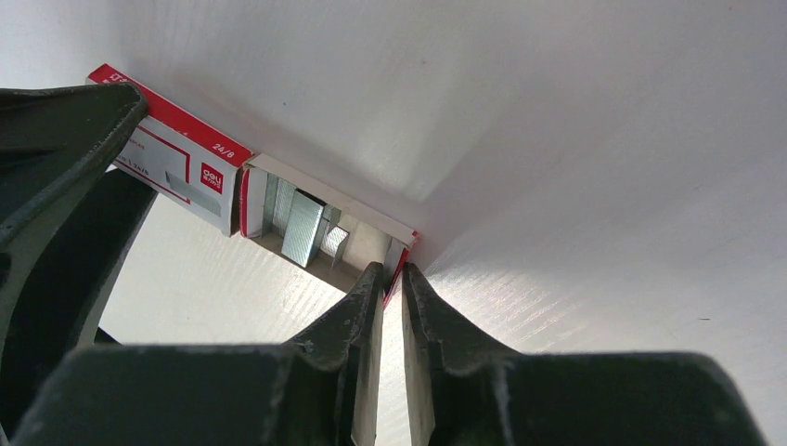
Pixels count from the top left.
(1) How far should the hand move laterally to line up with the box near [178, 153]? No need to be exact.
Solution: 8 centimetres to the left
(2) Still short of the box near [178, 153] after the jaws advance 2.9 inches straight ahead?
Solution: No
